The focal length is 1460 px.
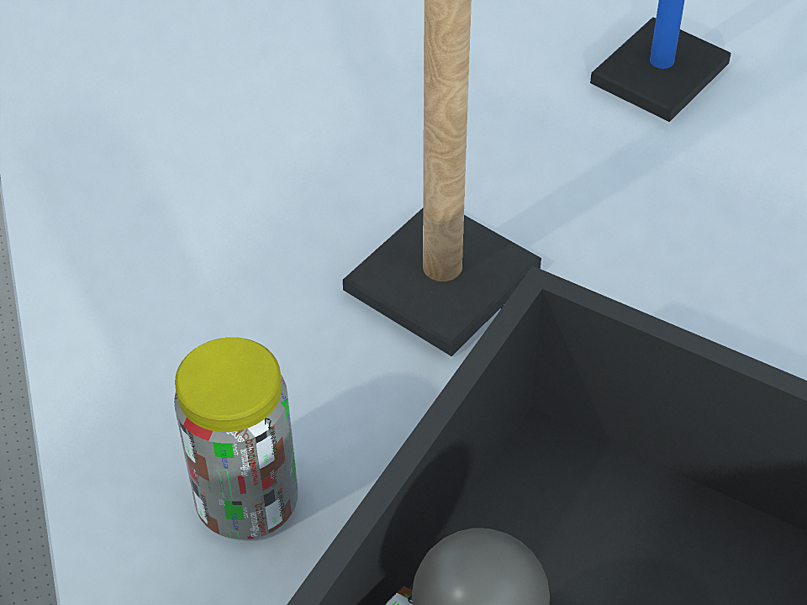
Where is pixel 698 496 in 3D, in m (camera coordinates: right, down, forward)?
(0.185, 0.122, 0.919)

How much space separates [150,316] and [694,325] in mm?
379

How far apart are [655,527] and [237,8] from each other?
600 mm

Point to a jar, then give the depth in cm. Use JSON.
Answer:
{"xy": [236, 437], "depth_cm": 82.1}

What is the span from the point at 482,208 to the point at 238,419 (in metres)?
0.34

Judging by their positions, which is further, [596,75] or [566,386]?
[596,75]

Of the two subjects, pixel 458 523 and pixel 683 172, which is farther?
pixel 683 172

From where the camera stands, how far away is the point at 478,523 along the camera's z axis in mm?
907

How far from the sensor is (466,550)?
0.74m

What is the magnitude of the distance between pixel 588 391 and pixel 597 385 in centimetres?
1.1

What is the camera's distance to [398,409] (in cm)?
96.9

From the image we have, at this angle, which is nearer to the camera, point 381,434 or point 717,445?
point 717,445

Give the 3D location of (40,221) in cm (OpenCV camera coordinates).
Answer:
(-26.9, -6.0, 108.6)

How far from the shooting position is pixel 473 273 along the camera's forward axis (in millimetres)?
1028

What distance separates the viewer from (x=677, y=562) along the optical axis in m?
0.89

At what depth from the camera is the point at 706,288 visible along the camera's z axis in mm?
1037

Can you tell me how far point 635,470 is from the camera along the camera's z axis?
3.059 ft

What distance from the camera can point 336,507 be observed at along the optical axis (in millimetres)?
919
